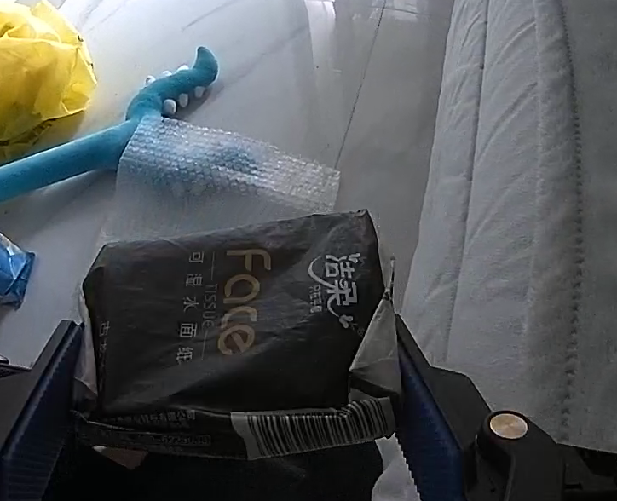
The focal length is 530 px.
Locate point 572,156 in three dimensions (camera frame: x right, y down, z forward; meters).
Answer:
(0.098, -0.031, 0.174)

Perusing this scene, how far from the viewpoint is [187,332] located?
0.350 feet

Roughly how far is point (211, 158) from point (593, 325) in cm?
59.7

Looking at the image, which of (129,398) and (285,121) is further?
(285,121)

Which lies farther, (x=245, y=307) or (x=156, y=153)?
(x=156, y=153)

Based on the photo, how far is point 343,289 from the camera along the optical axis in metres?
0.110

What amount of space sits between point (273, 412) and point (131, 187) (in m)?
0.641

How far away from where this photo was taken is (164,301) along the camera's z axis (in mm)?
113

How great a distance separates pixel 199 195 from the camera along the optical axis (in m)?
0.677

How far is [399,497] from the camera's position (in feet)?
0.604

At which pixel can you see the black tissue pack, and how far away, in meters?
(239, 311), 0.109 meters

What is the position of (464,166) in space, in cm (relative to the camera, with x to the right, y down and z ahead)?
(8.2, -4.1, 26.1)

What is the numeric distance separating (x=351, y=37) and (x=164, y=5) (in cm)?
38.8

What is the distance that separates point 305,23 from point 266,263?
33.13 inches

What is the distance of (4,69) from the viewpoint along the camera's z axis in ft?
2.178

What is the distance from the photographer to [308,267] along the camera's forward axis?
0.378ft

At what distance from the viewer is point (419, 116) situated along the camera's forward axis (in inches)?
29.02

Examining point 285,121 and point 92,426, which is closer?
point 92,426
